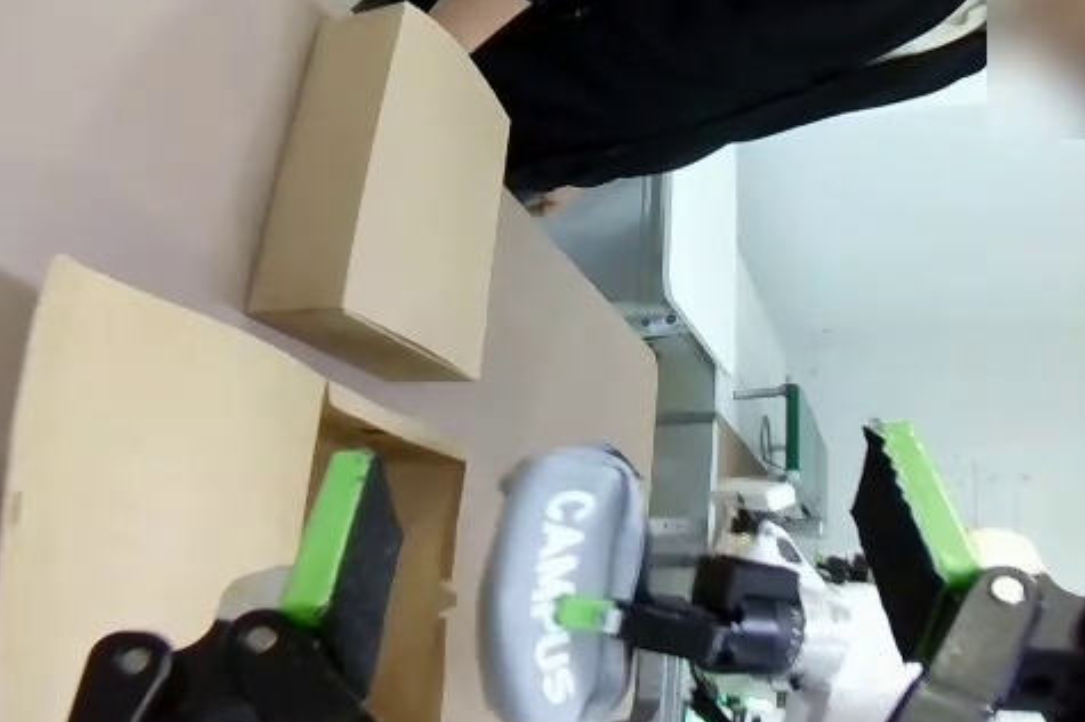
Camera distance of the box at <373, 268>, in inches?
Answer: 21.0in
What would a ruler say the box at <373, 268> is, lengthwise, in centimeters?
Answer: 27.0cm
